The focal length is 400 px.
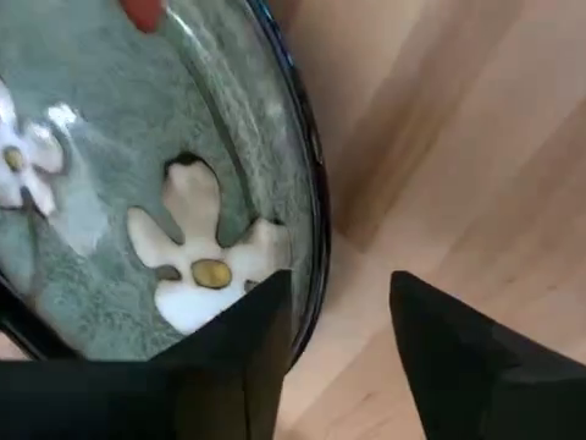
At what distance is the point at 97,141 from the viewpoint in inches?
6.20

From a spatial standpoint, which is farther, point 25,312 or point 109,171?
point 25,312

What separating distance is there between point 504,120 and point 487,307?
5.5 centimetres

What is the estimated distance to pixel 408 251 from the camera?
0.398 ft

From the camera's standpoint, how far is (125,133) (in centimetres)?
14.8

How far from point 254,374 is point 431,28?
0.291ft

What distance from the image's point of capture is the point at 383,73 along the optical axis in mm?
106

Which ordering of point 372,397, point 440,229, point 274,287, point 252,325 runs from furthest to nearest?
point 372,397
point 440,229
point 274,287
point 252,325

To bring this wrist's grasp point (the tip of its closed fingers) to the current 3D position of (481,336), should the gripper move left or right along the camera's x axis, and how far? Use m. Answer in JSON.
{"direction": "right", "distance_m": 0.019}

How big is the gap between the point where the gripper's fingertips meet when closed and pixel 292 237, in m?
0.024

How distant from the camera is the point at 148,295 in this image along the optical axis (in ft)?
0.587

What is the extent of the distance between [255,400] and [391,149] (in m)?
0.076

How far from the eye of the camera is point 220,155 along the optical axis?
0.129 metres

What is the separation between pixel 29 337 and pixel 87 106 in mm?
168

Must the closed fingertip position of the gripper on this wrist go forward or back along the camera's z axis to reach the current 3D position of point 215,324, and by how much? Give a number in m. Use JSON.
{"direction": "back", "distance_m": 0.037}

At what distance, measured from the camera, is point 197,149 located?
0.133 m

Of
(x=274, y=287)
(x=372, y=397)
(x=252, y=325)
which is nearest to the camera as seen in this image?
(x=252, y=325)

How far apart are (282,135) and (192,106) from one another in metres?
0.036

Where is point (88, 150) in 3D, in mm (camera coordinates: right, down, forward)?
(-83, -28, 162)

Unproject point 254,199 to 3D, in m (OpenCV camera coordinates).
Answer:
(-0.012, -0.006, 0.127)

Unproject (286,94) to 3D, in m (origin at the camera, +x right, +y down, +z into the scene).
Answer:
(-0.002, -0.033, 0.104)

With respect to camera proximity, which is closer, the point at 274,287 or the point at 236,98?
the point at 274,287

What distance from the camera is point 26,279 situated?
0.220 metres

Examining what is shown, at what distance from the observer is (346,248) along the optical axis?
0.132 metres

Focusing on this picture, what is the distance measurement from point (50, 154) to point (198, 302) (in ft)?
0.302

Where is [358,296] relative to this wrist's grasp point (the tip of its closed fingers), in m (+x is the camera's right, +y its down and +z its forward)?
(0.009, 0.006, 0.028)

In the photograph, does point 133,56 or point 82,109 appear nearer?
point 133,56
